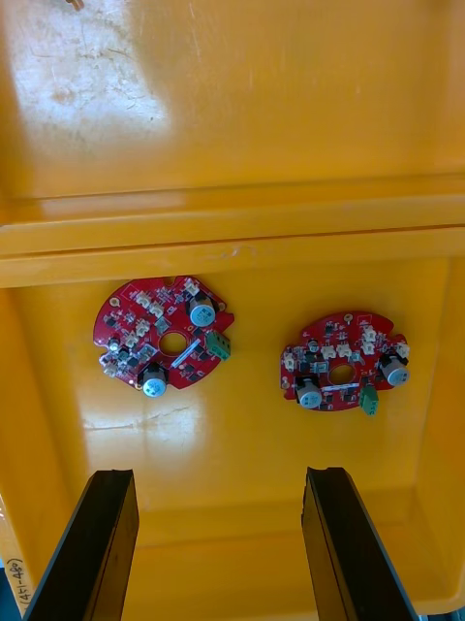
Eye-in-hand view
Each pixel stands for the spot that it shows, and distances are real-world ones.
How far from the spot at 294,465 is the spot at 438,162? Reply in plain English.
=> Approximately 25 centimetres.
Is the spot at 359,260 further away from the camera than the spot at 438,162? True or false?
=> false
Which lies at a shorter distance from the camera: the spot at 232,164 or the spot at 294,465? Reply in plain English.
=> The spot at 232,164 sits closer.
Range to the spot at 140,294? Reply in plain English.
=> The camera is 24 centimetres from the spot at 140,294.
